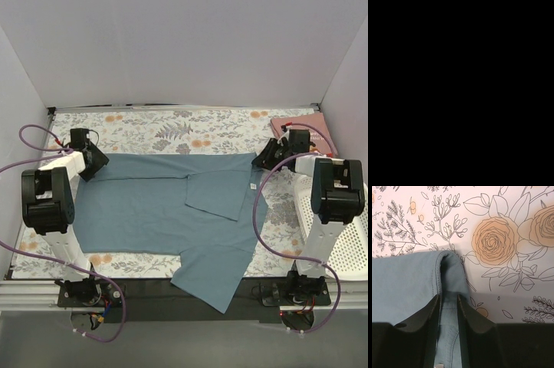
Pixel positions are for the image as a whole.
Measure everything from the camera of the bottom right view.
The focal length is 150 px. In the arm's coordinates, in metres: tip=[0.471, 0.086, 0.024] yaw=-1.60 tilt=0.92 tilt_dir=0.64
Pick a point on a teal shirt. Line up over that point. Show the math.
Teal shirt: at (448, 271)
Going straight down, the gripper lands at: (452, 296)
Gap right in the picture: about -0.004 m
Gap up in the picture: about 0.025 m
Picture right, in the arm's axes = (cos(yaw), sin(yaw)) = (cos(-1.60), sin(-1.60)) = (-0.029, -1.000)
Picture up, in the arm's axes = (-sin(yaw), cos(yaw)) = (1.000, -0.029)
Move = gap right * picture right + gap up * picture up = -0.004 * (-0.029, -1.000) + 0.025 * (1.000, -0.029) = (0.025, 0.003) m
New position = tip + move = (0.471, 0.086) + (0.025, 0.003) = (0.496, 0.089) m
Length of the move = sqrt(0.025^2 + 0.003^2) = 0.025 m
Lined up already (within 0.02 m)? 0.025 >= 0.02, so no
